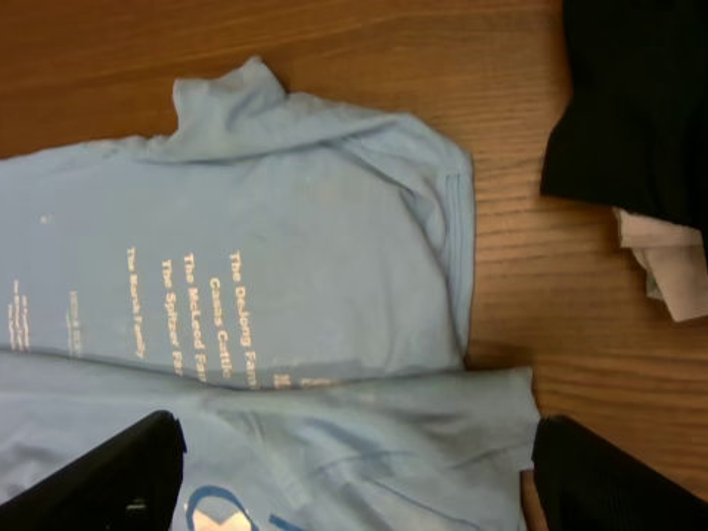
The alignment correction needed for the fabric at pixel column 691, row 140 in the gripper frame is 14 cm to the right and 3 cm up.
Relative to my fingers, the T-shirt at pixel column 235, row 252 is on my left.
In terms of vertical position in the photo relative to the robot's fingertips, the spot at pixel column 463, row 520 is further down.
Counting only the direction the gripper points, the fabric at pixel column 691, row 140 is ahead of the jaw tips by 14 cm.
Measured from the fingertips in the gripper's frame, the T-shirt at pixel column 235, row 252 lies 9 cm to the left, 7 cm down and 25 cm forward.
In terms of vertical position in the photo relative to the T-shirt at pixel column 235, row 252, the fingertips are further down.
